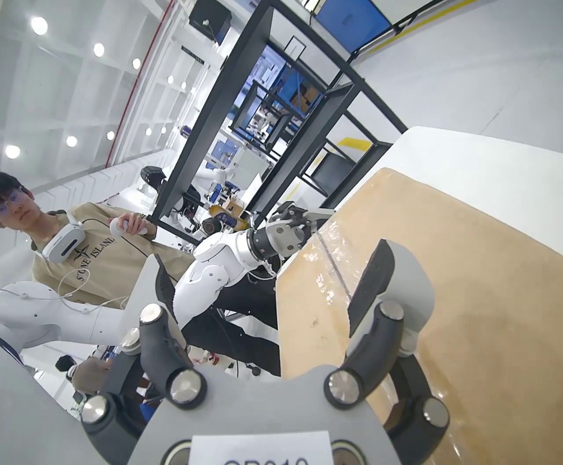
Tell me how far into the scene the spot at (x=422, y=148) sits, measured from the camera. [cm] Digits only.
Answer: 47.6
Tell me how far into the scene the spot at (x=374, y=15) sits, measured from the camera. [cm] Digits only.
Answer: 244.3
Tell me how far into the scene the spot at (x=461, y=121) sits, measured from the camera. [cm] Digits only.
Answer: 109.6
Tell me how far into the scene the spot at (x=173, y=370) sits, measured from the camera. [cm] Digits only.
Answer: 6.6
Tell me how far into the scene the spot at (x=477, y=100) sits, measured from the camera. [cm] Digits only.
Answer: 105.6
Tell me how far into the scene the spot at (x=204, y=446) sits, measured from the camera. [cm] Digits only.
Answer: 5.7
